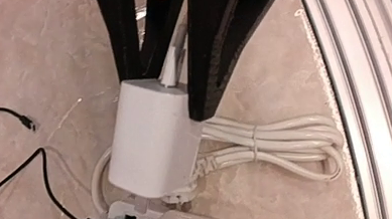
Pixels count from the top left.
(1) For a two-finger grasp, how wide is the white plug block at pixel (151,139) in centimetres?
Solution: The white plug block at pixel (151,139): about 3.5 centimeters.
